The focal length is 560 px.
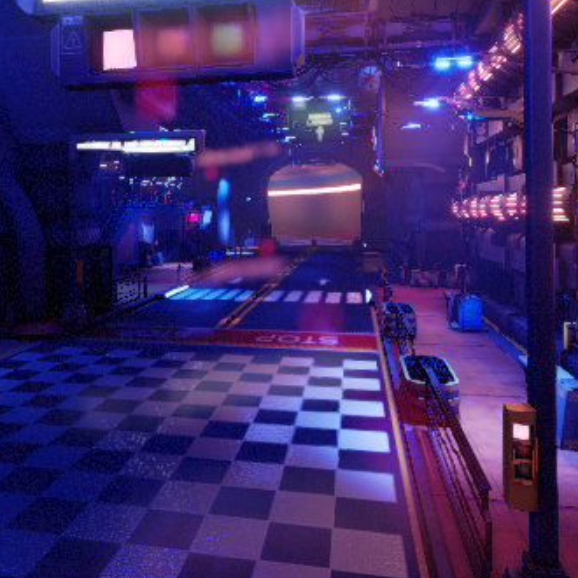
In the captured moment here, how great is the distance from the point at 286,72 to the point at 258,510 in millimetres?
6490

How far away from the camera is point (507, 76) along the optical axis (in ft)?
58.2

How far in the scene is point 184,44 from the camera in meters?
5.34

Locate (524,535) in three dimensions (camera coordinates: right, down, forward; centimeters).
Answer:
(300, 310, 823)

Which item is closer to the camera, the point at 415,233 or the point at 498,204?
the point at 498,204

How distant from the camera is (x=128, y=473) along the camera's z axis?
9886 mm

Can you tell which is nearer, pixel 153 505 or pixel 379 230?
pixel 153 505

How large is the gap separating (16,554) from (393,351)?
40.5 feet

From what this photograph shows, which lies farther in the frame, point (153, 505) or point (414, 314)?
point (414, 314)

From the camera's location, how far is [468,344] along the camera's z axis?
18.9 m

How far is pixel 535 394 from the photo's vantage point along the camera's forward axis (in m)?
5.45

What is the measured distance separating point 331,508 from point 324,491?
1.74ft

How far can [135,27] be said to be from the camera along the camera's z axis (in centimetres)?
516

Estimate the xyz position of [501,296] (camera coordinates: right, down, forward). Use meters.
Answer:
(8.18, 0.10, 23.11)

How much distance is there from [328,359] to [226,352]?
3186 mm

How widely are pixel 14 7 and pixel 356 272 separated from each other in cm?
2935

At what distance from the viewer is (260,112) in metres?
44.4

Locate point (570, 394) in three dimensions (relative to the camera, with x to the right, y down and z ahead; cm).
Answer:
(495, 177, 1098)

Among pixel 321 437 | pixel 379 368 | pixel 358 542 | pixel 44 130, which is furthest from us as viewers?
pixel 44 130

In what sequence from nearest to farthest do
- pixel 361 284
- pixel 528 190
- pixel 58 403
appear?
pixel 528 190 < pixel 58 403 < pixel 361 284

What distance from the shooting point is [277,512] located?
8.89m

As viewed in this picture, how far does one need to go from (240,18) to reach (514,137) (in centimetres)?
1699

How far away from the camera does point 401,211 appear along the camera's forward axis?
68284 millimetres
